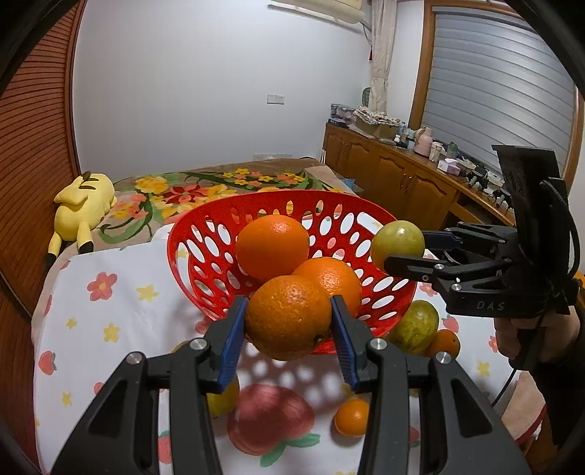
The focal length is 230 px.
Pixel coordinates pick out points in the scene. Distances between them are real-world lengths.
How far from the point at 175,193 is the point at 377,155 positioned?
148.2 centimetres

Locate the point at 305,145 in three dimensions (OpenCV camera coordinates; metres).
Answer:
(0.165, -1.027, 2.222)

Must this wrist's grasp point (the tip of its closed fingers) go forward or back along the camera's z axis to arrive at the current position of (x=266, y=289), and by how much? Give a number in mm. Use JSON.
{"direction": "back", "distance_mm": 22}

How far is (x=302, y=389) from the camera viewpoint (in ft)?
0.604

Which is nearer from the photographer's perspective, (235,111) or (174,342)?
(174,342)

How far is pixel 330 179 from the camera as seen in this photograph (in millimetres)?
1362

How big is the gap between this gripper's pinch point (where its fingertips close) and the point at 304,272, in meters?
0.082

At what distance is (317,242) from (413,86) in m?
2.101

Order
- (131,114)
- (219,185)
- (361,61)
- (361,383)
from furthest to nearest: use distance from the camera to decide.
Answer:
1. (361,61)
2. (131,114)
3. (219,185)
4. (361,383)

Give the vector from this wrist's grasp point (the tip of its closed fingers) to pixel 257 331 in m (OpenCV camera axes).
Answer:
(-0.015, 0.007, -0.031)

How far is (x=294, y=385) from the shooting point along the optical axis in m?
0.187

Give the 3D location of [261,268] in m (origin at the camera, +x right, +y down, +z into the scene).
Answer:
(-0.030, 0.027, 0.242)

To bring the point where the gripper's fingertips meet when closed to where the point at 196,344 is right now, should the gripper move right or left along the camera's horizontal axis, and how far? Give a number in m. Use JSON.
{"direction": "left", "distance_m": 0.036}

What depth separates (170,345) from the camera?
19.7 cm

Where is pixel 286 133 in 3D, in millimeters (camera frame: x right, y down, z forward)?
(-37, -1092, 2048)

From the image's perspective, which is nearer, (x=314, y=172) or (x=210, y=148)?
(x=314, y=172)

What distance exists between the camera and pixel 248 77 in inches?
61.20

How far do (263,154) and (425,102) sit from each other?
166.0 centimetres

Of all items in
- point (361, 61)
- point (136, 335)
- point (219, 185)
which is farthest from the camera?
point (361, 61)

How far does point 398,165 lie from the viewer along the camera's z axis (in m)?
1.445

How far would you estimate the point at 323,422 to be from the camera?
157mm

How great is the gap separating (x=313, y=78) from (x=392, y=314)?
2.306m

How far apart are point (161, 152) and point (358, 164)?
176.8 centimetres

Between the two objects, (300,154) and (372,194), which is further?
(300,154)

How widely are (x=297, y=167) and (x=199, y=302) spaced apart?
4.582 feet

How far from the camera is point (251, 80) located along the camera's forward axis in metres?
1.583

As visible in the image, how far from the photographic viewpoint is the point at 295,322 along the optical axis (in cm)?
9.8
